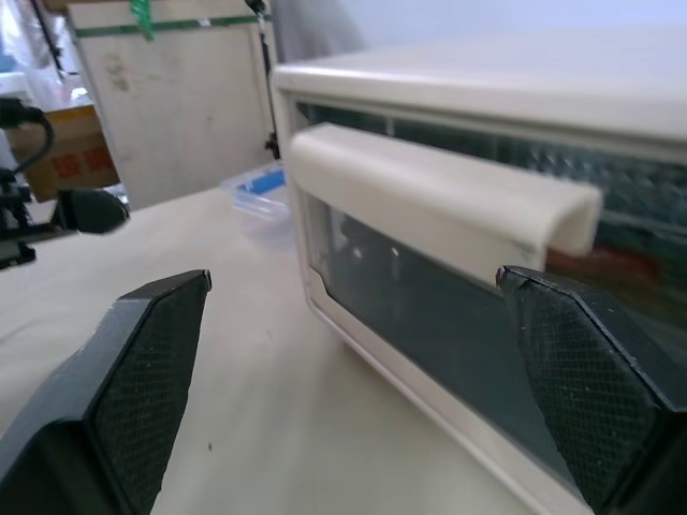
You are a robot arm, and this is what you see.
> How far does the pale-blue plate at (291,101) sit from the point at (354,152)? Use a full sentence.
I don't see a pale-blue plate.
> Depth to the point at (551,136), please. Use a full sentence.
The distance from the camera to the point at (551,136) comes out to 13.5 cm.
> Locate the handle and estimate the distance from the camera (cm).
(429,197), 14.4 cm
